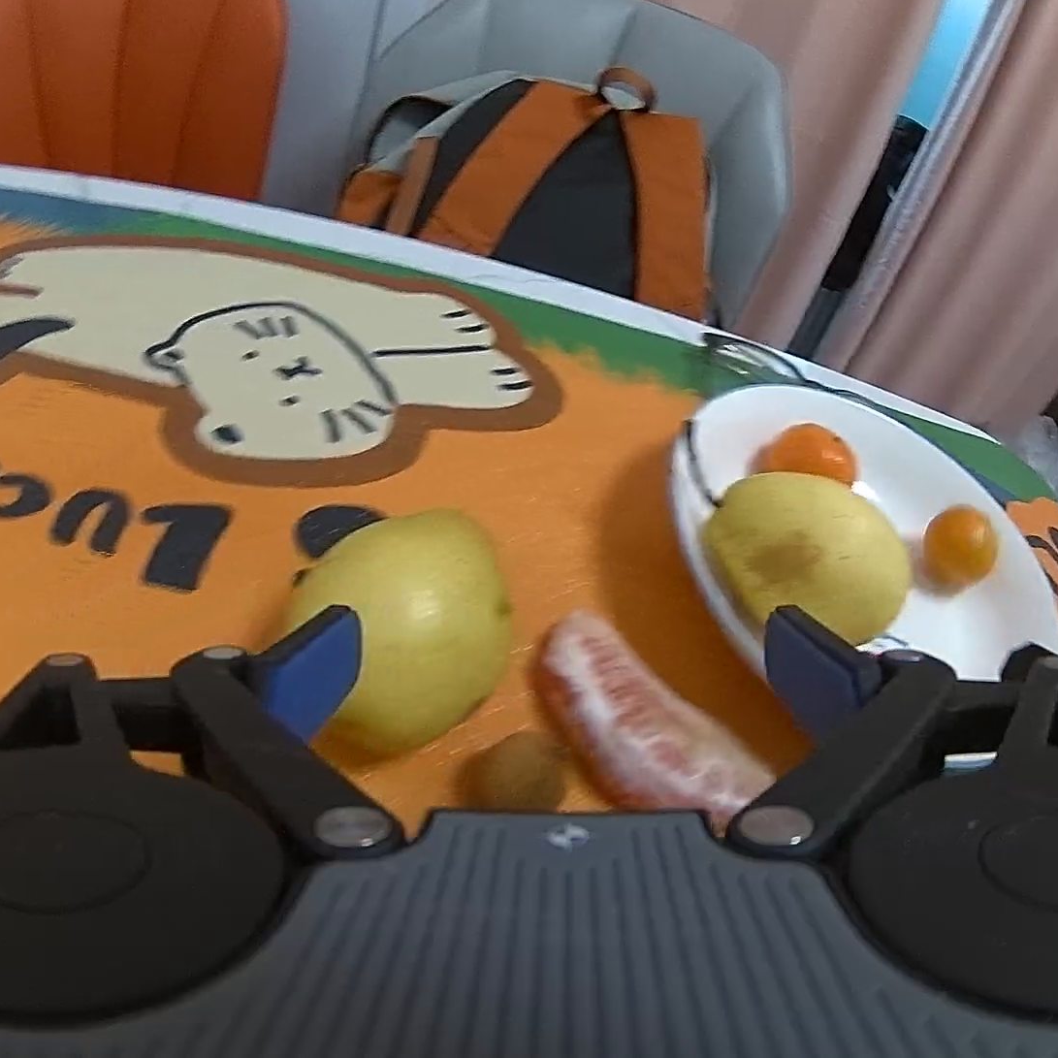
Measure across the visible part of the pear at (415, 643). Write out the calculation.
True size ≈ 5.9 cm
Opposite edges: (359, 528), (455, 724)
Apparent size = sqrt((455 - 359)^2 + (724 - 528)^2) = 218 px
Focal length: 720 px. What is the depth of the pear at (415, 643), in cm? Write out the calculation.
Distance from the camera = focal length * true size / apparent size = 720 * 5.9 / 218 = 19.5 cm
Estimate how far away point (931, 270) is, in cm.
150.6
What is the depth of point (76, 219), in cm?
35.7
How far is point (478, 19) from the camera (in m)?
0.692
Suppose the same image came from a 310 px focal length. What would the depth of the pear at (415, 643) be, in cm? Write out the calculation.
Distance from the camera = focal length * true size / apparent size = 310 * 5.9 / 218 = 8.4 cm
